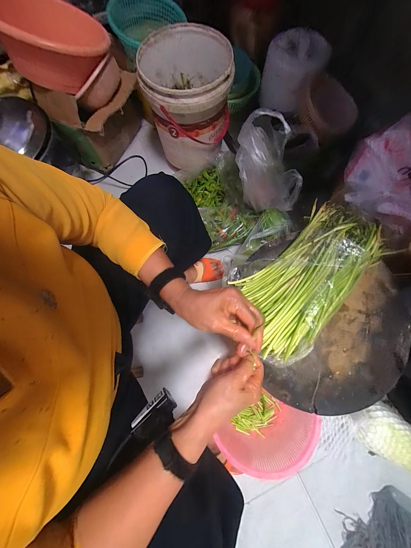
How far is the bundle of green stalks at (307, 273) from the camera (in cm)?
45.8
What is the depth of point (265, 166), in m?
0.547
